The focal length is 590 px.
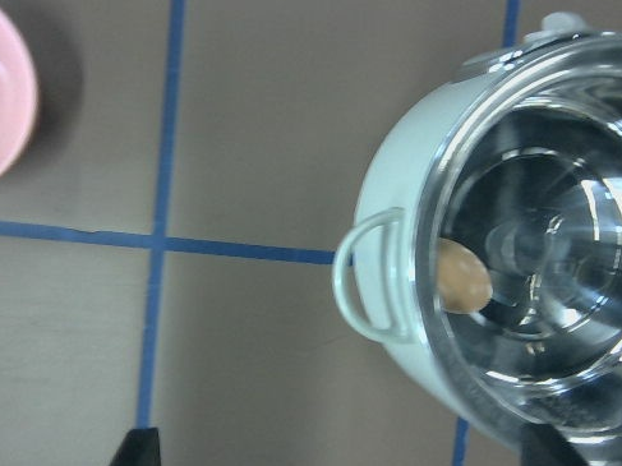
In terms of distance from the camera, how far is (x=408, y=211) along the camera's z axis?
31.5cm

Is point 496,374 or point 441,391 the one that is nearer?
point 441,391

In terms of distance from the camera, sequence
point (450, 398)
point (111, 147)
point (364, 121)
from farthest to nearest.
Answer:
point (364, 121) → point (111, 147) → point (450, 398)

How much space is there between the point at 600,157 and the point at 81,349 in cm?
38.2

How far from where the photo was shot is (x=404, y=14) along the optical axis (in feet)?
1.40

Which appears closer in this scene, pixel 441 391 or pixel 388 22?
pixel 441 391

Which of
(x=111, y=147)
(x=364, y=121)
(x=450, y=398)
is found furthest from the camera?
(x=364, y=121)

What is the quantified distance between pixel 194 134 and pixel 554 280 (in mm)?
271

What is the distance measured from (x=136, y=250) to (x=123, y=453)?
0.964ft

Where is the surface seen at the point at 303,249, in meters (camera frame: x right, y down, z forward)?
(-0.006, 0.012, 0.429)

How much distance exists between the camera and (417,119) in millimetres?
365

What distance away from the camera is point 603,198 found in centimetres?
41.6

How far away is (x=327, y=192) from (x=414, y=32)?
13.2 cm

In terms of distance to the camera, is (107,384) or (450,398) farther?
(107,384)

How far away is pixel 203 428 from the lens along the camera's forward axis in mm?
428

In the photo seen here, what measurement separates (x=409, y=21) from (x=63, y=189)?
27.2cm

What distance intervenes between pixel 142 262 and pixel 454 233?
21.7 cm

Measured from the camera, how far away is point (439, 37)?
0.43 meters

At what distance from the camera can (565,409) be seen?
15.02 inches

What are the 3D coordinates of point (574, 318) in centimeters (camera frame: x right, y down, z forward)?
(18.3, 6.0, 41.9)

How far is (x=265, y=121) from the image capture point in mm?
418

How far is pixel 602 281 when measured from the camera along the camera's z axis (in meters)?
0.42

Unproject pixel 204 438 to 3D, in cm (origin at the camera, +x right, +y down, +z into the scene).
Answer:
(-7.7, 14.9, 42.8)
